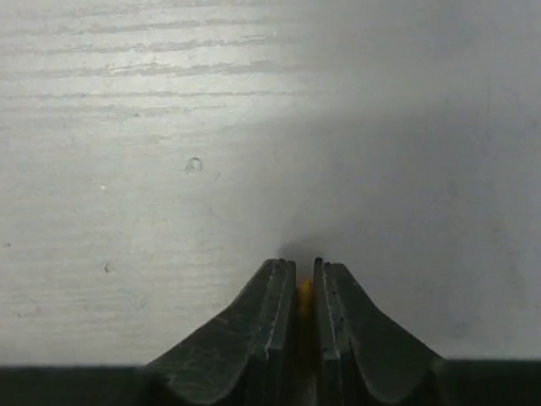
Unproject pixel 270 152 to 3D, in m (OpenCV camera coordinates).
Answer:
(0.000, -0.013, 0.148)

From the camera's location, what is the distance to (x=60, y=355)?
0.170 meters

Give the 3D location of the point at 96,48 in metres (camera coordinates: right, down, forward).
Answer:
(-0.044, -0.039, 0.146)

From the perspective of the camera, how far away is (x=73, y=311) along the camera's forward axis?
0.543 feet

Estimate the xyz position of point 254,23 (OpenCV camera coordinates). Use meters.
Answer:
(-0.004, -0.044, 0.141)

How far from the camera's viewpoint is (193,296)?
161mm

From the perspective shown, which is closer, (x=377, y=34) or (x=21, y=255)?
(x=377, y=34)

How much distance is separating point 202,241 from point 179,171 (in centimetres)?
2.0

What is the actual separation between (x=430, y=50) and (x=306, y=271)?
66mm

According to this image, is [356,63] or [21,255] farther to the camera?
[21,255]

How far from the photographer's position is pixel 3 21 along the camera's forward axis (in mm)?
146

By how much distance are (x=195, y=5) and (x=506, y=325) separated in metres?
0.119

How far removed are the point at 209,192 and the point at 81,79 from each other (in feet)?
0.142

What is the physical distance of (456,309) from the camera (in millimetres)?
155

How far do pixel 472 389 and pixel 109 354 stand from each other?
0.498 feet

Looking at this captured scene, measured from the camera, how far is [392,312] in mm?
157

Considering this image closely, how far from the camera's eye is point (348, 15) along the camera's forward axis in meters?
0.138

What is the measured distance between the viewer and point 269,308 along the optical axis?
0.345ft

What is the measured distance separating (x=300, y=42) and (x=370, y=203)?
0.147 ft

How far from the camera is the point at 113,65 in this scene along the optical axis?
0.147m
